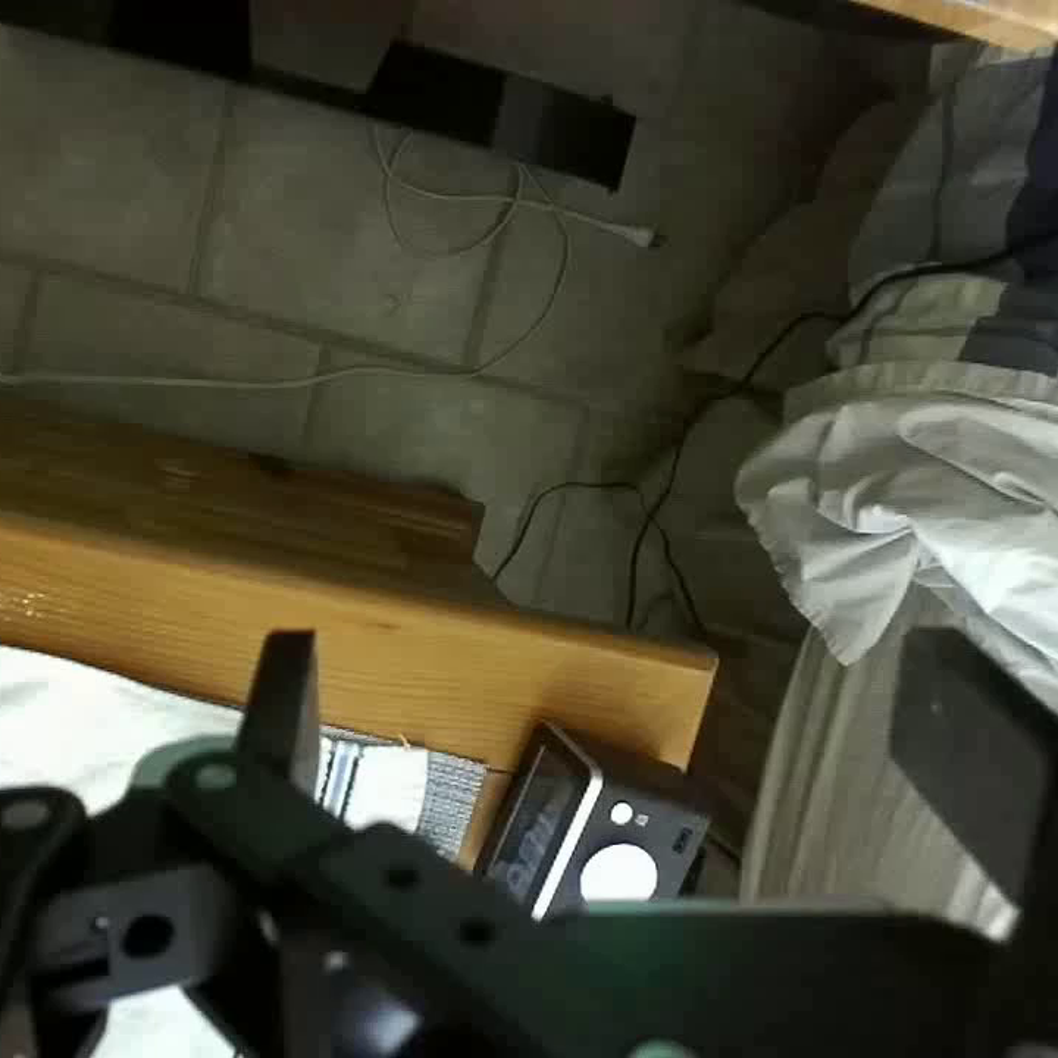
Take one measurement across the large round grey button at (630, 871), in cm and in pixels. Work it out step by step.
Actual size ≈ 3.9 cm
Opposite edges: (580, 873), (657, 871)
Apparent size = √((657 − 580)² + (873 − 871)²) = 77 px
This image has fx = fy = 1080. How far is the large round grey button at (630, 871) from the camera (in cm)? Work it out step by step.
Depth = focal length × actual size ÷ apparent size = 1080 × 3.9 ÷ 77 = 54.7 cm
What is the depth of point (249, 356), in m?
1.179
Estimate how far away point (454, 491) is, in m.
1.248
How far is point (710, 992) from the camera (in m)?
0.086
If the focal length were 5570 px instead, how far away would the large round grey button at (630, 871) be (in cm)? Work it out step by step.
Depth = focal length × actual size ÷ apparent size = 5570 × 3.9 ÷ 77 = 282.1 cm
